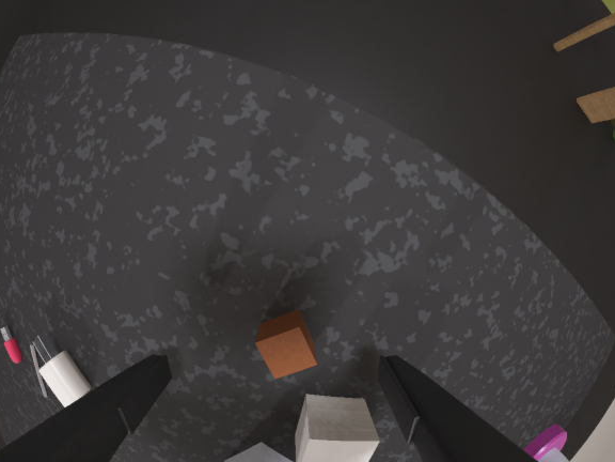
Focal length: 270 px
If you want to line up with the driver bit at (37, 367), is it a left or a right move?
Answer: left
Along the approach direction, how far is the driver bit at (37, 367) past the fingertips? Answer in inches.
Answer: 0.6 in
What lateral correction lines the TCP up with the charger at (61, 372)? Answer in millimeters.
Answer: left by 140 mm
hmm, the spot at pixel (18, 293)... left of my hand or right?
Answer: left
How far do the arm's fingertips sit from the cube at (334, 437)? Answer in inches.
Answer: 1.7 in
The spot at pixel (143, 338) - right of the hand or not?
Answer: no
